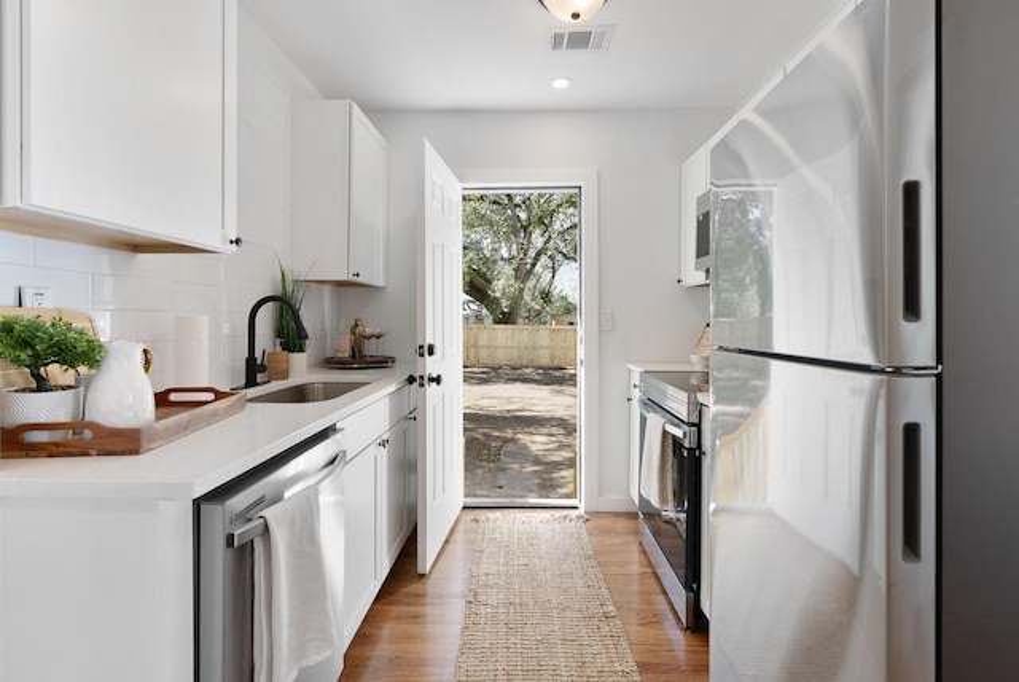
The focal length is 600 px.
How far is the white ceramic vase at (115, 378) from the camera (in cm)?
125.1
